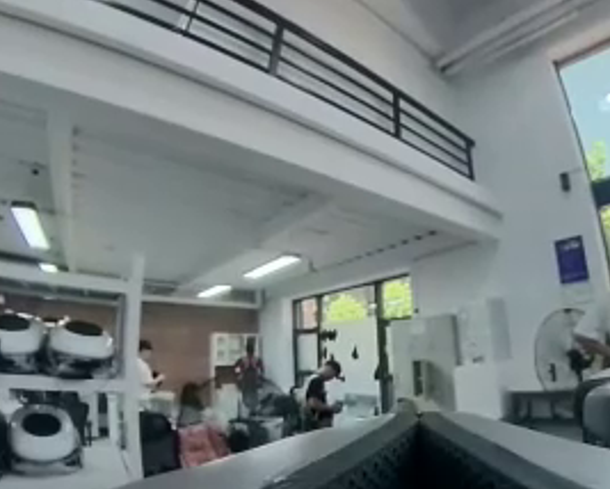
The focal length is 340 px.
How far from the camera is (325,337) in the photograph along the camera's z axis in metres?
6.23

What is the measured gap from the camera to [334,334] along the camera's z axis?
6.10m

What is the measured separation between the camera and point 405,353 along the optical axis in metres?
3.81

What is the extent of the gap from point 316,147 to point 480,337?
98.40 inches

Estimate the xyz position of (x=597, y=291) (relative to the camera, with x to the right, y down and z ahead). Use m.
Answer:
(2.670, 0.459, 2.437)

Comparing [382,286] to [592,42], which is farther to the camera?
[382,286]

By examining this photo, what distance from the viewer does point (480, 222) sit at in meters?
3.22

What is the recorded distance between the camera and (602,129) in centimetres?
270.5

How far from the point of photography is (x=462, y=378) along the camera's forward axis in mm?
3121

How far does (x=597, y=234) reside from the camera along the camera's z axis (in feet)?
8.24

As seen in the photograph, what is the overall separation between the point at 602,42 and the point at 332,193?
12.468 feet

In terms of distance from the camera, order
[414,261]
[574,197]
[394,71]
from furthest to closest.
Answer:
[414,261], [394,71], [574,197]

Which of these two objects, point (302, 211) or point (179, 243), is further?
point (179, 243)

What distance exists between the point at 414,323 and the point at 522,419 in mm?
1583

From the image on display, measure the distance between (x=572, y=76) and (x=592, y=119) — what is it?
2.313 ft

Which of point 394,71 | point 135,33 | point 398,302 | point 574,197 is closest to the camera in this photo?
point 135,33

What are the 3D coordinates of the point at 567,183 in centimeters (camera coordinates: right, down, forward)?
(262.4, -64.5, 280.7)

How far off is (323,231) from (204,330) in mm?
3894

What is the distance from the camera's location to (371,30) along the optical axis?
3461 millimetres

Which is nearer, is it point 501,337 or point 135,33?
point 135,33

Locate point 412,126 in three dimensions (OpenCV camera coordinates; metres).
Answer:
(1.072, -1.245, 3.371)

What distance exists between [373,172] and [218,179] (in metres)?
1.32

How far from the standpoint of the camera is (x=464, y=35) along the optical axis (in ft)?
13.38
